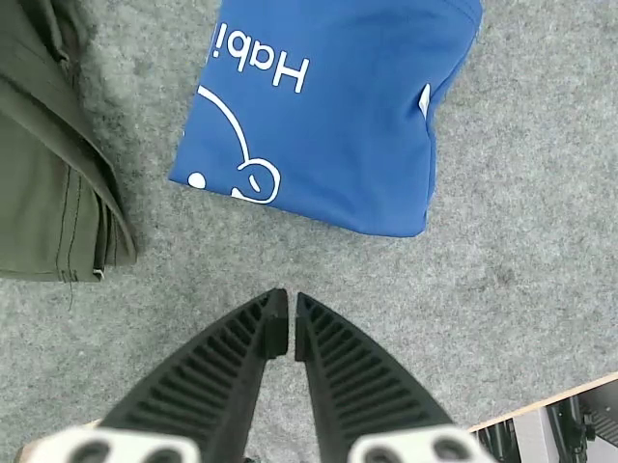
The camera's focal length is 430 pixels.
Estimate the distance between the camera and the olive shirt at (40, 192). In cm, please. Number only.
24.7

How much distance separates the camera from pixel (44, 297) in cm? Number only.
25.2

What depth would a depth sensor at the camera report for the blue shirt at (328, 116) in cm? Number only.
25.4

Tell me if pixel (119, 351) is nearer to the camera than 40 centimeters.
Yes

How far does the blue shirt at (328, 116) sit from the olive shirt at (40, 192) in cm? Number only.
16.9

Can you tell how far pixel (44, 389) is from the camera in cm? Number only.
25.6

Judging from the image, how far is pixel (44, 389) from pixel (241, 86) in cm? Number only.
21.1

